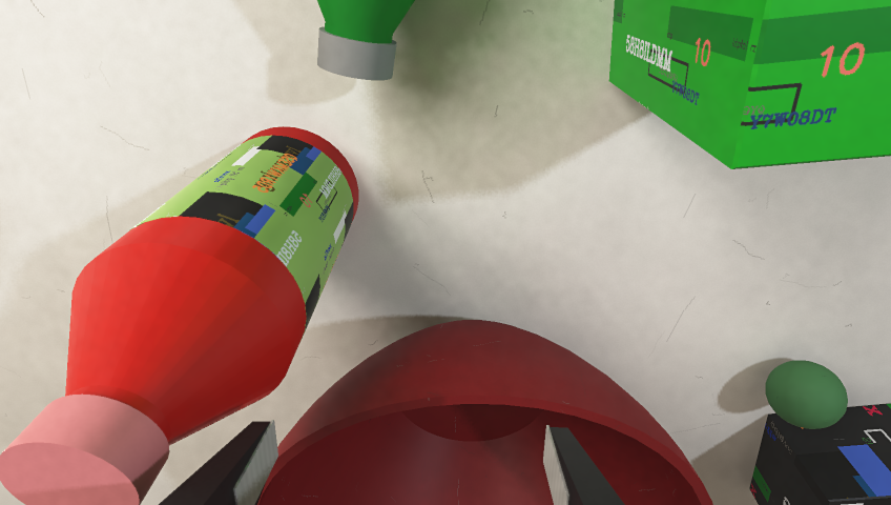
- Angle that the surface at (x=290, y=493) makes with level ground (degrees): 72
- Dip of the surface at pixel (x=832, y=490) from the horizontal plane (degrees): 90
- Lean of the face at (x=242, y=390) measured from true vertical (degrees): 31
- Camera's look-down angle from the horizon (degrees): 60
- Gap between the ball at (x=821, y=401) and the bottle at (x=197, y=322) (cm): 26.7
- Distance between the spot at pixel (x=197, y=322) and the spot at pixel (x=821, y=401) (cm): 31.9
